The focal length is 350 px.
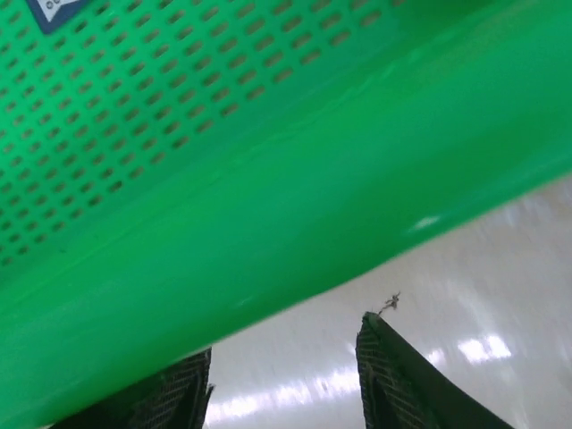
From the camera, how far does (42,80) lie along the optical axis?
0.170 m

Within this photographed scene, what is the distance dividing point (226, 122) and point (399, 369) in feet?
0.400

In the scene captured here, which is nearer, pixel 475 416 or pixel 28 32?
pixel 475 416

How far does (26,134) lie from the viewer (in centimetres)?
17.3

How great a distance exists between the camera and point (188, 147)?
6.27 inches

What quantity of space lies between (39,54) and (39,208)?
0.243 feet

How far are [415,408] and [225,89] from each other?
0.138m

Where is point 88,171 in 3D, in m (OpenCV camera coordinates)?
(-0.095, -0.020, 0.170)

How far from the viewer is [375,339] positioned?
81mm

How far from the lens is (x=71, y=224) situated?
0.173 metres

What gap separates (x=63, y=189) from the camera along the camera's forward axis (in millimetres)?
172

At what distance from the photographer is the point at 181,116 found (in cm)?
15.9

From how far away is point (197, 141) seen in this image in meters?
0.158

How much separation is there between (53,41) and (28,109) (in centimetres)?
3.5

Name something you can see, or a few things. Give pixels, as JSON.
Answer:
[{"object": "green basket", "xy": [267, 179]}]

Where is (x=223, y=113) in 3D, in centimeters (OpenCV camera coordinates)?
(-2.7, -4.4, 15.6)
